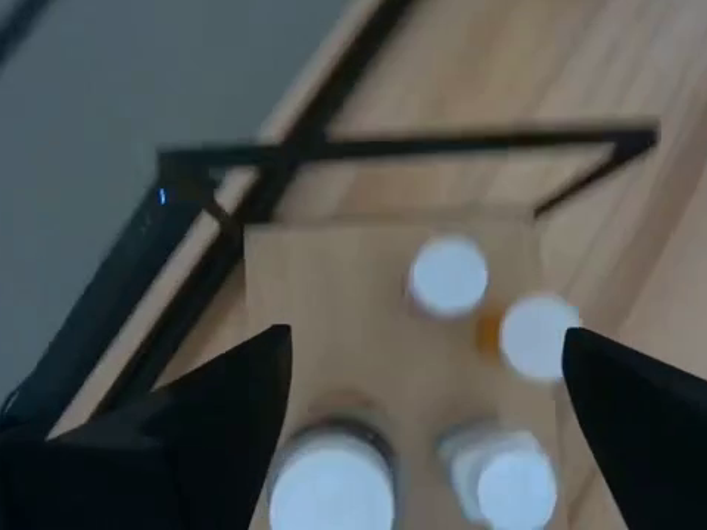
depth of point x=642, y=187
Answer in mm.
366
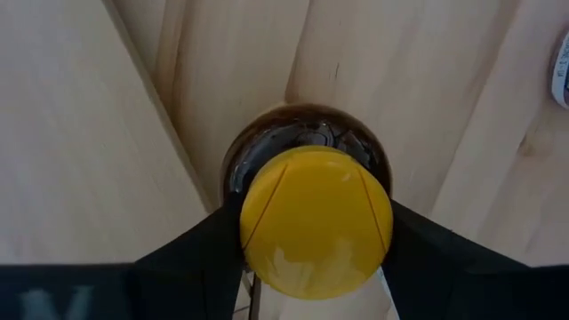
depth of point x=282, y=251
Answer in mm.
85
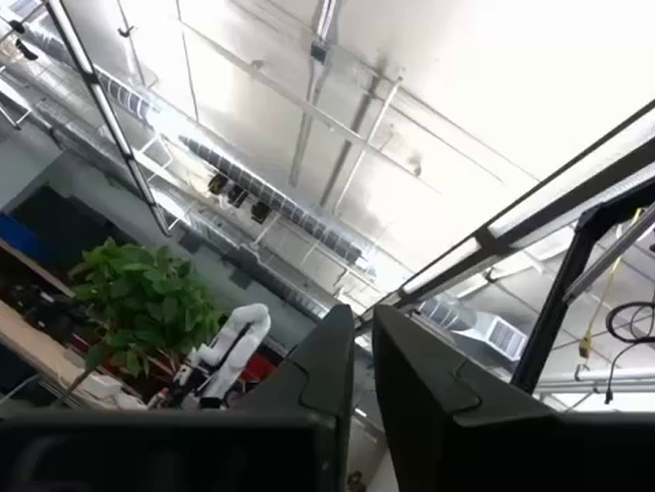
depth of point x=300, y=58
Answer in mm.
2426
